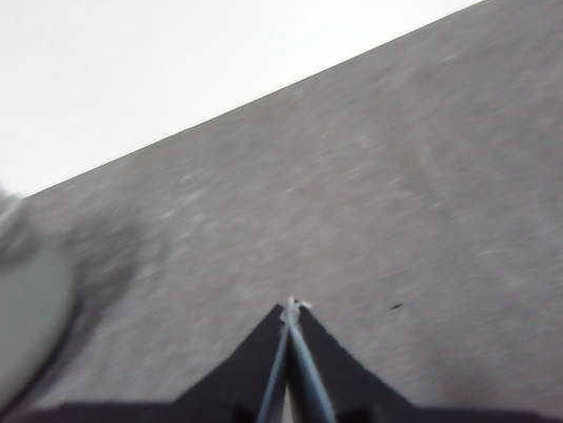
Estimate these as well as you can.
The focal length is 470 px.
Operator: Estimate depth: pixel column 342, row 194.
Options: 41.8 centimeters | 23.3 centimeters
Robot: 41.8 centimeters
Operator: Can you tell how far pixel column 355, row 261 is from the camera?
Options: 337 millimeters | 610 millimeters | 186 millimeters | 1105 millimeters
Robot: 337 millimeters
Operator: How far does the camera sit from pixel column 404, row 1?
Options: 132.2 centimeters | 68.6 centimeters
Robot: 68.6 centimeters
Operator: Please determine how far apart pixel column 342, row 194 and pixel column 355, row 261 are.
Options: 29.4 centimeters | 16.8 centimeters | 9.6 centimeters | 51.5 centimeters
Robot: 9.6 centimeters
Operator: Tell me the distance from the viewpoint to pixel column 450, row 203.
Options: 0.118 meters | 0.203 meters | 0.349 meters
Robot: 0.349 meters
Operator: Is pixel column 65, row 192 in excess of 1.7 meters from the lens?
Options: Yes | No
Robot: No
